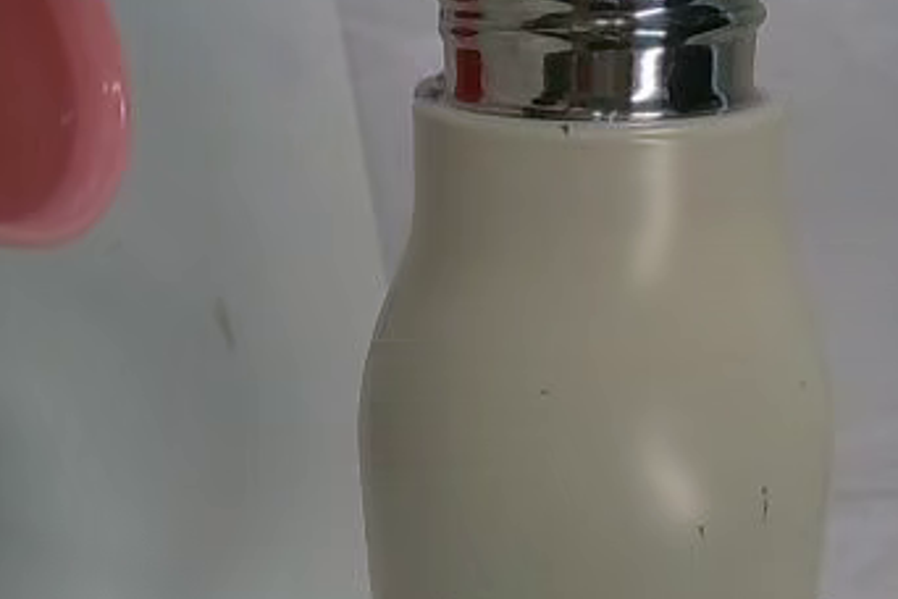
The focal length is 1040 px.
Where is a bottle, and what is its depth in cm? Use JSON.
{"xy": [597, 429], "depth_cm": 12.6}
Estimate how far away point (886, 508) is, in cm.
52.1
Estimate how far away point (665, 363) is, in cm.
12.6
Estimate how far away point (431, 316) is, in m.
0.13
